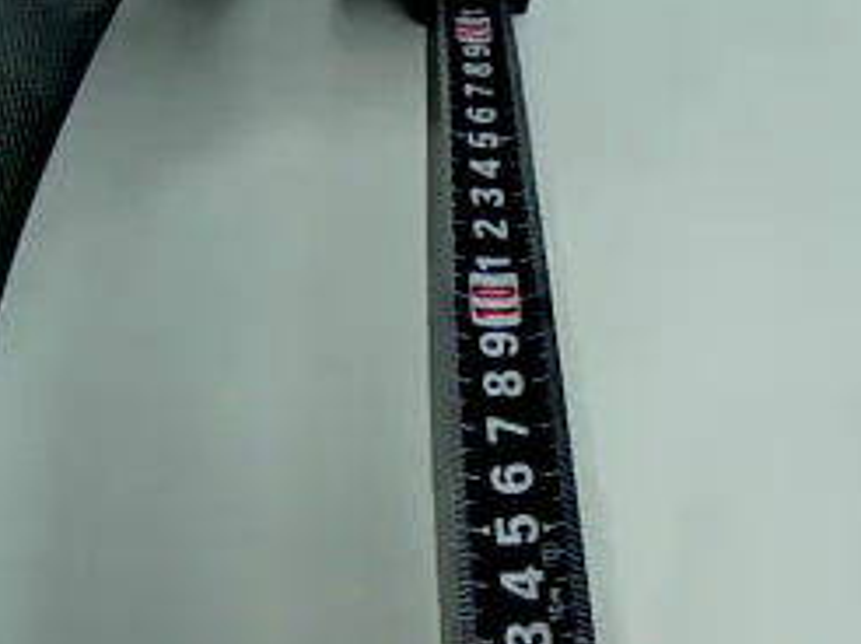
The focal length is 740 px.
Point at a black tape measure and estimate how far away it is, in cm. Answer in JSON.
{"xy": [519, 610], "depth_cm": 12.5}
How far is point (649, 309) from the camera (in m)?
0.167
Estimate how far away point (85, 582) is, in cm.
14.3
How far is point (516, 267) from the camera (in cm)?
15.4
